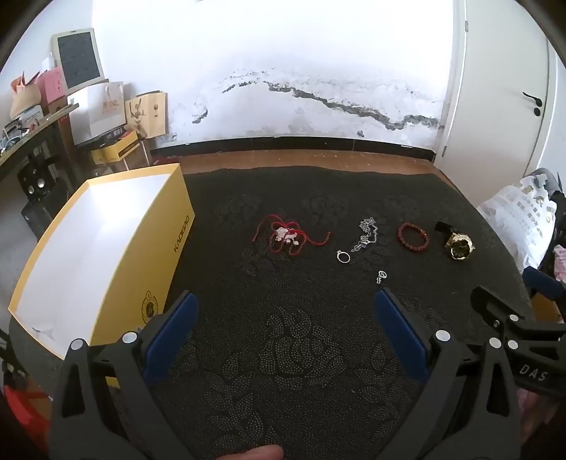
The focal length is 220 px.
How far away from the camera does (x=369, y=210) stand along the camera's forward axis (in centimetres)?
39.1

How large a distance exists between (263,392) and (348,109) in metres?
1.694

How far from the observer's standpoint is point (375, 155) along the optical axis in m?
1.596

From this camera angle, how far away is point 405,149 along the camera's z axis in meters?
1.575

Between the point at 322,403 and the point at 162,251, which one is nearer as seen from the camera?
the point at 322,403

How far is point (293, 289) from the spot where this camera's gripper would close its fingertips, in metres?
0.150

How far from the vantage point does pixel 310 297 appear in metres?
0.265

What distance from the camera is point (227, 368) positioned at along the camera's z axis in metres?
0.197

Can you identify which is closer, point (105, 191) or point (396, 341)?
point (396, 341)

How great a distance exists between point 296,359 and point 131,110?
1802mm

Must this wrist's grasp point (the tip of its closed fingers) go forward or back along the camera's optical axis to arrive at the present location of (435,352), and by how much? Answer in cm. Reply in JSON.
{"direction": "back", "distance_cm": 7.3}

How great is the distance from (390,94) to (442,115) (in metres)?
0.563

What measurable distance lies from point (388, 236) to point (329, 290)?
0.502ft

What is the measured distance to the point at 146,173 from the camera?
0.305 m

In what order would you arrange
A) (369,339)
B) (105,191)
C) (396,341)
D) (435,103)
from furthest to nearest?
(435,103) > (105,191) > (369,339) > (396,341)

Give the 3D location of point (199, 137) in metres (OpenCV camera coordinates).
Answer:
(-0.662, -0.724, 1.509)

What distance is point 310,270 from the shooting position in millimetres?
296

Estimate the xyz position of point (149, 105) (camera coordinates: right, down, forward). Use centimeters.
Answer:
(-95.3, -87.9, 114.1)

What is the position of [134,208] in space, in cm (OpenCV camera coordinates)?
(-29.6, -4.0, 35.6)

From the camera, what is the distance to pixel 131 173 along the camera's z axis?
0.992 ft

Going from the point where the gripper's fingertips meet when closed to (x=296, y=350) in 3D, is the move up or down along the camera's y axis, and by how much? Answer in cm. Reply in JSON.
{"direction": "down", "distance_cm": 10.1}

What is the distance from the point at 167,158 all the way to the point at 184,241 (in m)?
1.403

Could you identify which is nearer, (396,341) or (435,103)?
(396,341)

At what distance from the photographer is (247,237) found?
0.340 meters

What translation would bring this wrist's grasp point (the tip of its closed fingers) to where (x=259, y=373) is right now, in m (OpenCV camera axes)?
(-0.026, 0.120, 0.064)

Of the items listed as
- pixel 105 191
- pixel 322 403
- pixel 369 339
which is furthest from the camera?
pixel 105 191

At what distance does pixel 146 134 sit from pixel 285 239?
5.031 feet
